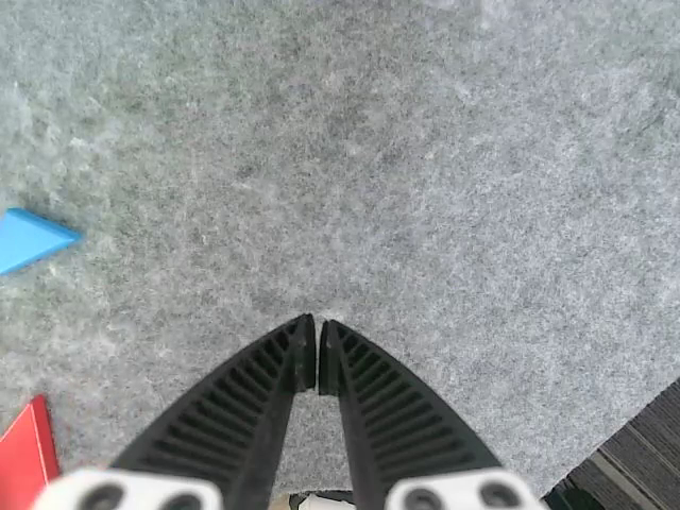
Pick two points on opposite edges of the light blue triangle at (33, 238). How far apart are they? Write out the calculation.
True size ≈ 2.4 cm
Endpoints: (20, 208), (42, 258)
Apparent size = √((42 - 20)² + (258 - 208)²) = 55 px
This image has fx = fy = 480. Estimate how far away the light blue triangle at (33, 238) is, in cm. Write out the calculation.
Depth = focal length · true size / apparent size = 480 · 2.4 / 55 = 20.9 cm
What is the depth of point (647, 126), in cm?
21.1
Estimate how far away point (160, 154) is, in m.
0.21
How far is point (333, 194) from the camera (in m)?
0.22
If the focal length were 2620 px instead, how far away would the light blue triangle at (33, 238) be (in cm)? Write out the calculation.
Depth = focal length · true size / apparent size = 2620 · 2.4 / 55 = 114.3 cm
